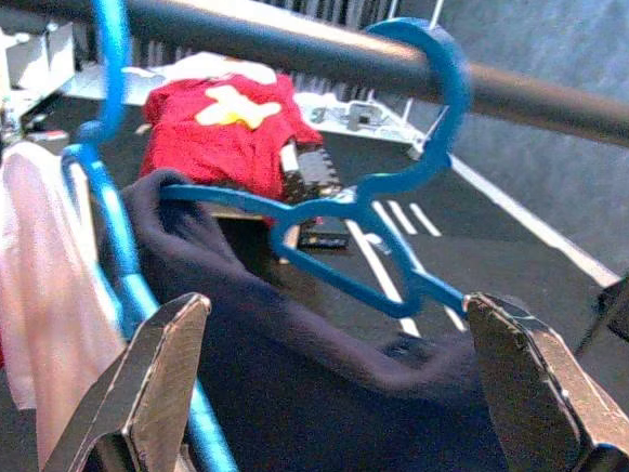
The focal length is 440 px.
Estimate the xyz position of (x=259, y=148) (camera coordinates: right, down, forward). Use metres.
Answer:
(-0.159, -0.251, 1.274)

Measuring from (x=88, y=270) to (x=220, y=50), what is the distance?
4.31 inches

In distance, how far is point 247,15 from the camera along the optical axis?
0.13 meters

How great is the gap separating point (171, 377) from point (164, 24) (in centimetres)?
10.1

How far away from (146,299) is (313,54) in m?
0.10

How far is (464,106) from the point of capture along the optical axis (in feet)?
0.51

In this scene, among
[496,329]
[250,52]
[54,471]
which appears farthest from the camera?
[250,52]

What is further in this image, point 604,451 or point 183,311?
point 183,311

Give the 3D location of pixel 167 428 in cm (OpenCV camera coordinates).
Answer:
(-2.7, 3.5, 8.0)

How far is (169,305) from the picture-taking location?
0.325ft

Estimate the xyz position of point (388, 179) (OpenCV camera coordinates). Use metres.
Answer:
(0.031, -0.024, 0.189)

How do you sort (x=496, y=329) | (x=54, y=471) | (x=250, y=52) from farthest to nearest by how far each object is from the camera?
(x=250, y=52)
(x=496, y=329)
(x=54, y=471)

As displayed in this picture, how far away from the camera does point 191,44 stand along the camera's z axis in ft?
0.45

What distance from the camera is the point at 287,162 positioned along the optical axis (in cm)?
122.7

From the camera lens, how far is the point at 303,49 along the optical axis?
138 millimetres

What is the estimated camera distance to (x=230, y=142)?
1.29m

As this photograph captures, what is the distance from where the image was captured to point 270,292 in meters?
0.18

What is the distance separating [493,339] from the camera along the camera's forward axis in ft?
0.31

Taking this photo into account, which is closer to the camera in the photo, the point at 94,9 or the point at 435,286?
the point at 94,9

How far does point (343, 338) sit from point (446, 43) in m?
0.11

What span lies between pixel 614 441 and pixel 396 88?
4.79 inches
